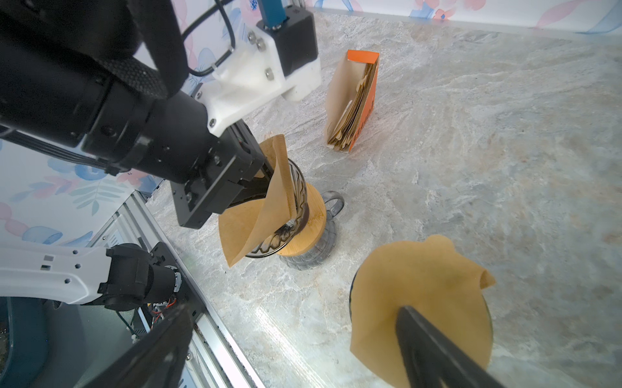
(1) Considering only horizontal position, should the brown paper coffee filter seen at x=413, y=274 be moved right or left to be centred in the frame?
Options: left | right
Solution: left
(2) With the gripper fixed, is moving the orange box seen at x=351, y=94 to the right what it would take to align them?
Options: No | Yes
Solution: No
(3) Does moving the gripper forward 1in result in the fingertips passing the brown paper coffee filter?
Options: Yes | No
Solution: No
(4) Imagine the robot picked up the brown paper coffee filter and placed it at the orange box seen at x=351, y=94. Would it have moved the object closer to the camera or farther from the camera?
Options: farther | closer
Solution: farther
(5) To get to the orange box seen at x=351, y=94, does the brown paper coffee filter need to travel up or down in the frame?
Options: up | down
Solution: up
